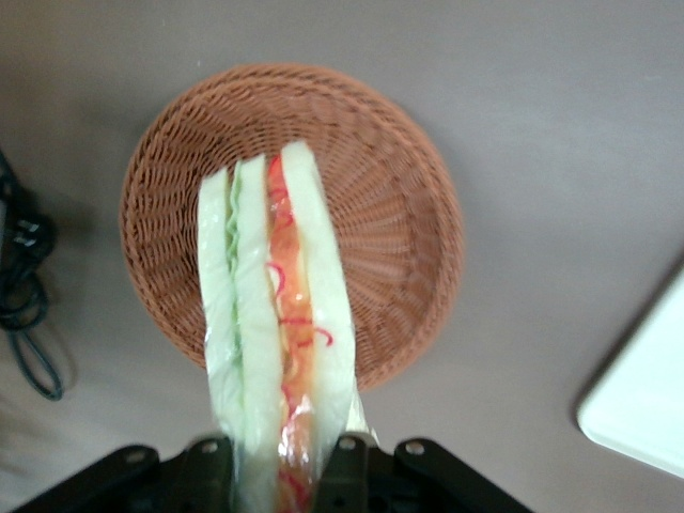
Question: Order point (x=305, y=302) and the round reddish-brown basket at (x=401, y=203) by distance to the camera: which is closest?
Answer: Point (x=305, y=302)

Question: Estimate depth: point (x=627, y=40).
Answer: 314 mm

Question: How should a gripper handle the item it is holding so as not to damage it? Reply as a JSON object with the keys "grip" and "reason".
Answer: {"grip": "gentle", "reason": "It is soft and could be squashed by a tight squeeze."}

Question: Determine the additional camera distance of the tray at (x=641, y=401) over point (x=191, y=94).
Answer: 97 mm

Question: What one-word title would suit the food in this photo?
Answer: Sandwich

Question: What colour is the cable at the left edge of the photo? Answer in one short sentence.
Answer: The cable is black.

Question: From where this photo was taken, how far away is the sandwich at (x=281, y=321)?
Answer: 138 mm

